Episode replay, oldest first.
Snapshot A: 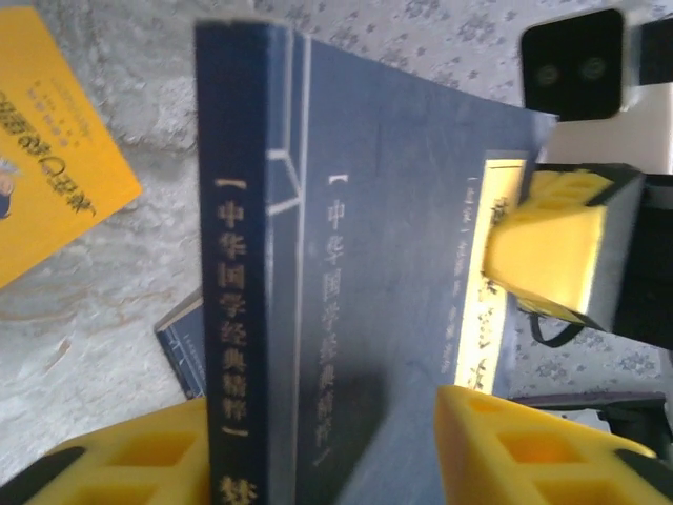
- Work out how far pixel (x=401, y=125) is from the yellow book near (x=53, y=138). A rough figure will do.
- 301 mm
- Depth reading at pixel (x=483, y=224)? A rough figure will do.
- 118 mm
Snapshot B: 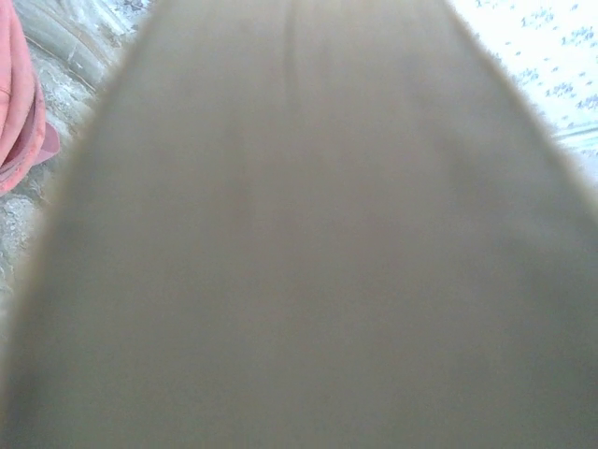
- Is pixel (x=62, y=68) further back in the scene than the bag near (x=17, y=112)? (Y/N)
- Y
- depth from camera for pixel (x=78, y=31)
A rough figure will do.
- 429 mm
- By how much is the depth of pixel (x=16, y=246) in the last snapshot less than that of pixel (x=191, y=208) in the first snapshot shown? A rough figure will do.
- 87 mm
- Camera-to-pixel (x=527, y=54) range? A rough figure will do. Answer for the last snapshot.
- 605 mm
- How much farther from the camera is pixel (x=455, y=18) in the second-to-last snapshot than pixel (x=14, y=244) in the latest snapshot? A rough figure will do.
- 269 mm
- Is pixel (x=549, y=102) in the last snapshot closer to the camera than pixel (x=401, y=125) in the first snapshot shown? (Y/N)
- N
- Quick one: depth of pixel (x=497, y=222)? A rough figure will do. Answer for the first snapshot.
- 127 mm
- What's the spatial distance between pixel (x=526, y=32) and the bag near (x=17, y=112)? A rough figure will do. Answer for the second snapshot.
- 685 mm
